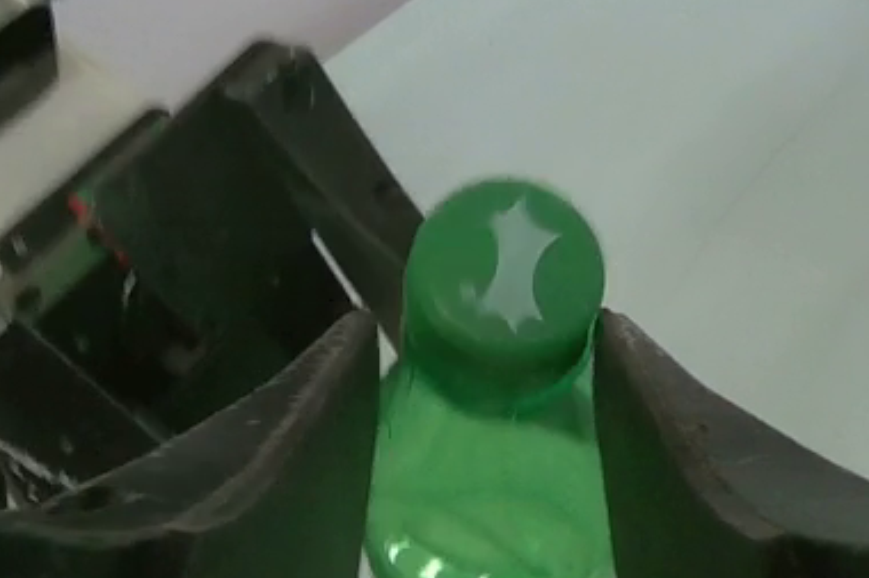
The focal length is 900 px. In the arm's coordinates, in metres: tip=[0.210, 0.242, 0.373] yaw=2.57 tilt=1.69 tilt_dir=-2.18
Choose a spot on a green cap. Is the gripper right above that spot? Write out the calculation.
Green cap: pixel (504, 275)
Where the gripper would land: (483, 335)
Gap right in the picture ≈ 0.008 m
Gap up in the picture ≈ -0.005 m (as if seen from straight overhead; perspective puts the point's pixel above the landing spot)
Picture right, in the arm's axes = (cos(yaw), sin(yaw)) = (cos(2.57), sin(2.57)) = (-0.841, 0.541)
Picture up, in the arm's axes = (-sin(yaw), cos(yaw)) = (-0.541, -0.841)
Move = gap right × picture right + gap up × picture up = 0.008 × (-0.841, 0.541) + (-0.005) × (-0.541, -0.841) = (-0.004, 0.009) m
Goal = tip + move = (0.210, 0.242) + (-0.004, 0.009) = (0.206, 0.251) m
Length of the move = √((-0.004)² + 0.009²) = 0.010 m
Lined up (within 0.02 m)? 0.010 < 0.02, so yes
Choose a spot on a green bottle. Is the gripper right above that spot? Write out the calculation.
Green bottle: pixel (488, 512)
Where the gripper would land: (483, 335)
Gap right in the picture ≈ -0.006 m
Gap up in the picture ≈ -0.016 m
Picture right, in the arm's axes = (cos(yaw), sin(yaw)) = (cos(2.57), sin(2.57)) = (-0.841, 0.541)
Picture up, in the arm's axes = (-sin(yaw), cos(yaw)) = (-0.541, -0.841)
Move = gap right × picture right + gap up × picture up = -0.006 × (-0.841, 0.541) + (-0.016) × (-0.541, -0.841) = (0.014, 0.010) m
Goal = tip + move = (0.210, 0.242) + (0.014, 0.010) = (0.224, 0.252) m
Length of the move = √(0.014² + 0.010²) = 0.017 m
Lined up (within 0.02 m)? 0.017 < 0.02, so yes
